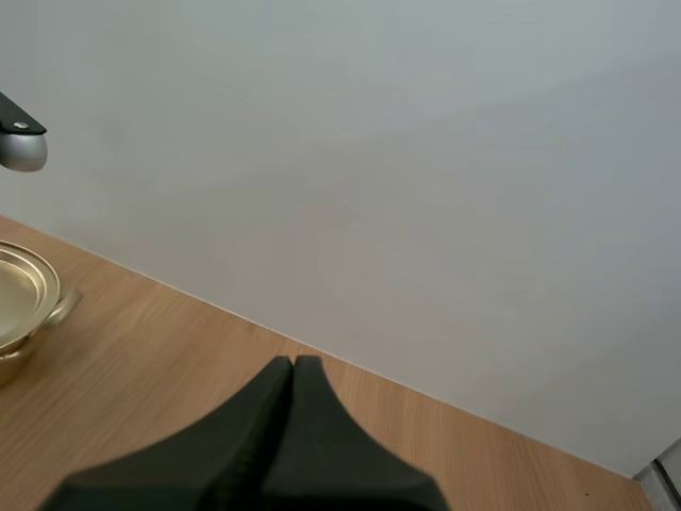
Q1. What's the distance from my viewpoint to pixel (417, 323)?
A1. about 487 millimetres

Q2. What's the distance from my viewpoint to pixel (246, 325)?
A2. about 528 millimetres

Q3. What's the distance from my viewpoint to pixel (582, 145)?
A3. about 366 millimetres

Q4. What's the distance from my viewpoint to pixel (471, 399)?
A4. about 524 millimetres

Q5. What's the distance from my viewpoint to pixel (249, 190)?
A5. about 452 millimetres

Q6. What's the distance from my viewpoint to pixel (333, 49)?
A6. about 370 millimetres

